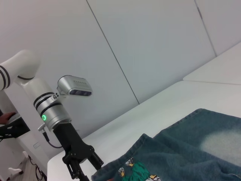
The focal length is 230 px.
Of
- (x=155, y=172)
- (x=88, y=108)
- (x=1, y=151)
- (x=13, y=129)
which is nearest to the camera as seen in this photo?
(x=155, y=172)

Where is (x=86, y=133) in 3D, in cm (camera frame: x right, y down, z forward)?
(-13.6, 16.1, 86.2)

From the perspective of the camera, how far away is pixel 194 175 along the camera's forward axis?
0.372 meters

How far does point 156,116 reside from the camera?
709 mm

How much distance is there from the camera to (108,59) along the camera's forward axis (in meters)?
0.845

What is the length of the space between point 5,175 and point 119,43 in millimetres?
2264

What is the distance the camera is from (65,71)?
806mm

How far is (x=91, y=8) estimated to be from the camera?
2.631ft

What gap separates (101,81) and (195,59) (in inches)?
15.81

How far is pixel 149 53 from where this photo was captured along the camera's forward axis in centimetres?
88.4

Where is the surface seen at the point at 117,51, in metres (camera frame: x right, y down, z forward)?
(-0.019, -0.147, 0.850)

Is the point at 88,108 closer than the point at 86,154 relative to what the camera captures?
No

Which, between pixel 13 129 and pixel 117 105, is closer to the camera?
pixel 117 105

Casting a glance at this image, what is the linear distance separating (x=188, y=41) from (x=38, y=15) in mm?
567

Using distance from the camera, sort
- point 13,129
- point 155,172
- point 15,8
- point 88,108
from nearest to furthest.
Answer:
point 155,172, point 15,8, point 88,108, point 13,129

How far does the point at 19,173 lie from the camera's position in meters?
2.484

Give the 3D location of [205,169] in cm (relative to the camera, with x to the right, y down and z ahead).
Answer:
(12.9, 12.3, 36.3)

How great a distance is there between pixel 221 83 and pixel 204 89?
0.051 meters

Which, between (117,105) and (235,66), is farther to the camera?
(117,105)

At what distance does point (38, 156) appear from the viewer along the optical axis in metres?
1.472

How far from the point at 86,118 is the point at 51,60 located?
0.244 metres

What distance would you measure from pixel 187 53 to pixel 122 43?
0.276 meters

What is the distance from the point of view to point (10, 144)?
2569 millimetres
